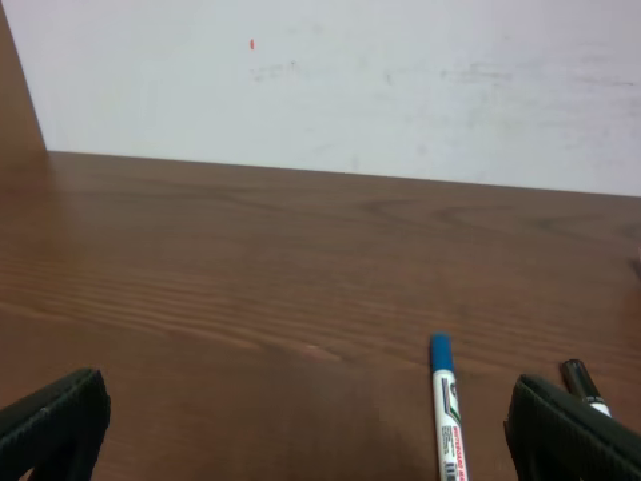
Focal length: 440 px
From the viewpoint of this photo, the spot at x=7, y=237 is 478 mm away.
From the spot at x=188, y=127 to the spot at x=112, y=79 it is 131 mm.
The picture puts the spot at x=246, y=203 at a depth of 551 mm.
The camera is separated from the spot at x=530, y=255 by 452 mm.
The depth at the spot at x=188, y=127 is 648 mm.
